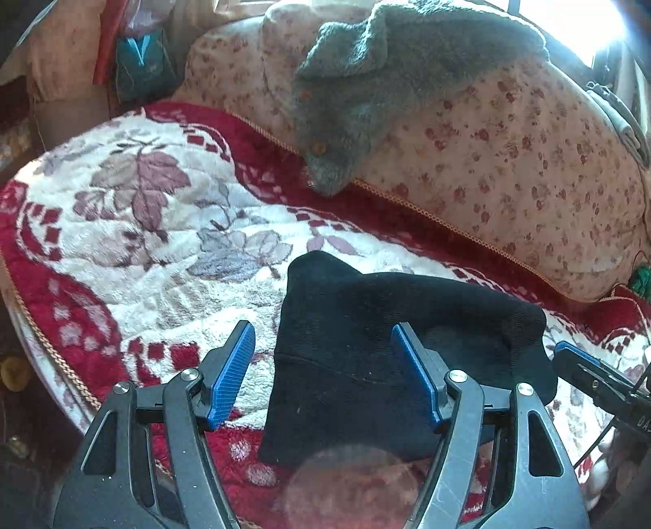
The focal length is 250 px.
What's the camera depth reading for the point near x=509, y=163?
roughly 368 millimetres
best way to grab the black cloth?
pinch a raised fold or edge
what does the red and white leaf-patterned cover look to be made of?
It looks like a soft, plush pile fabric.
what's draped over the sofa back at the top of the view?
A fuzzy grey-green piece of fabric, possibly a garment or towel.
